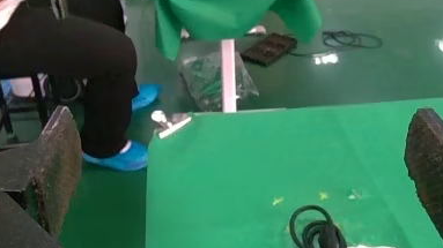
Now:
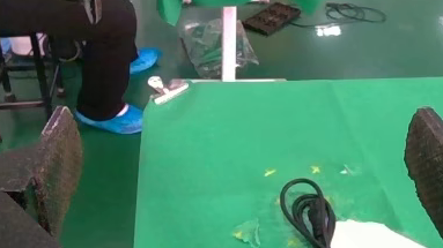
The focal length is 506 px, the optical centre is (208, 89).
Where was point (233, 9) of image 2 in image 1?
[230, 42]
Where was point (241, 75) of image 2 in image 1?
[242, 106]
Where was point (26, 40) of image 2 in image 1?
[27, 82]
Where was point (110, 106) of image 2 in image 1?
[113, 143]
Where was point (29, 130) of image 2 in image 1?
hidden
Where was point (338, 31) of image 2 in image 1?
[335, 59]
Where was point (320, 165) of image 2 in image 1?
[328, 191]
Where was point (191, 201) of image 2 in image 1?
[200, 233]
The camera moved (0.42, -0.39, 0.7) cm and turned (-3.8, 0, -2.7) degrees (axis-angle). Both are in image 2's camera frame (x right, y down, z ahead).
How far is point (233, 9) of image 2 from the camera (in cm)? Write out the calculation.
In image 1: (230, 42)
Lens distortion: small
Corrected for the turn = (230, 42) rotated by (3.8, 0, 2.7) degrees = (233, 9)
Shift in x = 233 − 233 = 0 px, too small to triangulate
Depth ≈ 198.5 cm
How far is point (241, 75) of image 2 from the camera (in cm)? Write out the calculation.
In image 1: (242, 106)
Lens distortion: small
Corrected for the turn = (242, 106) rotated by (3.8, 0, 2.7) degrees = (242, 74)
Shift in x = 242 − 241 = 1 px, too small to triangulate
Depth ≈ 217.5 cm
